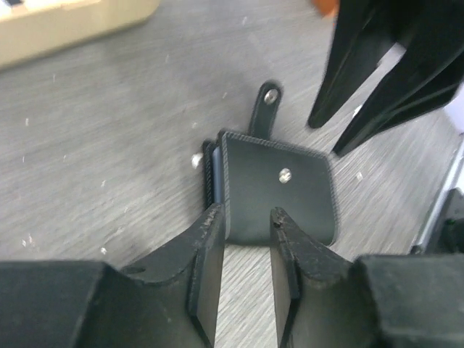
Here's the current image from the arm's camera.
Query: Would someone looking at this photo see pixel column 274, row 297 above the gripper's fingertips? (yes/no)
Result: no
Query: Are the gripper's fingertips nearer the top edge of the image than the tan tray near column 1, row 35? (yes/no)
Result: no
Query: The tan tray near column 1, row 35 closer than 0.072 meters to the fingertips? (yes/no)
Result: no
